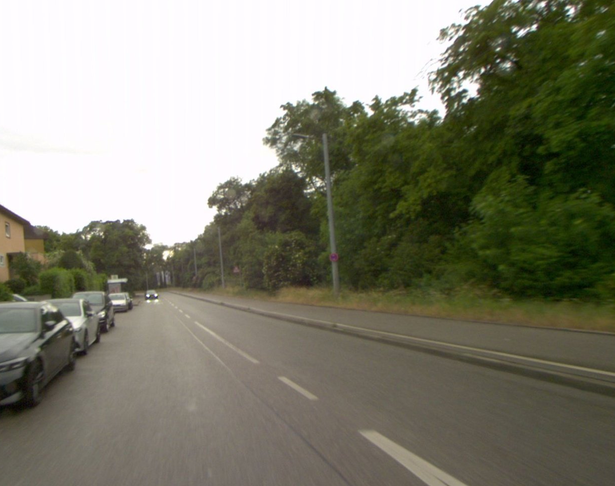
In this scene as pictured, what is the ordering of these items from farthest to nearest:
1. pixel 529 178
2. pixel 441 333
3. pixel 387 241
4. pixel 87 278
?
pixel 87 278 → pixel 387 241 → pixel 529 178 → pixel 441 333

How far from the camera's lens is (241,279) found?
183 ft

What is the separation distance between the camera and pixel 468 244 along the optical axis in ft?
59.0

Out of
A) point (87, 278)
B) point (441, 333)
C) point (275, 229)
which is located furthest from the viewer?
point (275, 229)

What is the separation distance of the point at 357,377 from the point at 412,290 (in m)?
13.6

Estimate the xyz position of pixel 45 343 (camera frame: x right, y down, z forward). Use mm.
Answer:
(-4163, 1565, 6454)

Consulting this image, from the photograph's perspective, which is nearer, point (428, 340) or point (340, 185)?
point (428, 340)

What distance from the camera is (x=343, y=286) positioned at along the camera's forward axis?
27.7 metres

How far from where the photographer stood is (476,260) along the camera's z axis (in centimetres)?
1808

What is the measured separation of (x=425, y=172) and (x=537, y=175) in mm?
4203

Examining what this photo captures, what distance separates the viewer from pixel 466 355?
9416 mm

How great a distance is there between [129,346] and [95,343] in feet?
3.41

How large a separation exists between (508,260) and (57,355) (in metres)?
13.3

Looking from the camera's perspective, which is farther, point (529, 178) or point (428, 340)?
point (529, 178)

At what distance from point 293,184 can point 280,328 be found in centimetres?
3576

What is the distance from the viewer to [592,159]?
17.5m

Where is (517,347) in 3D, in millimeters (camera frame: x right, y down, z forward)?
(3980, 2115, 10039)

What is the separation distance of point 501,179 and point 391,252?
5.64 m

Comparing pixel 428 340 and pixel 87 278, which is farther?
pixel 87 278

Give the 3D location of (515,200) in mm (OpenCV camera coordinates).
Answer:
(6144, -1210, 16255)

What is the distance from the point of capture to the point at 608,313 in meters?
11.2

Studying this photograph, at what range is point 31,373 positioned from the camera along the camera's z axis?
553cm

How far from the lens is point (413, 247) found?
2246cm
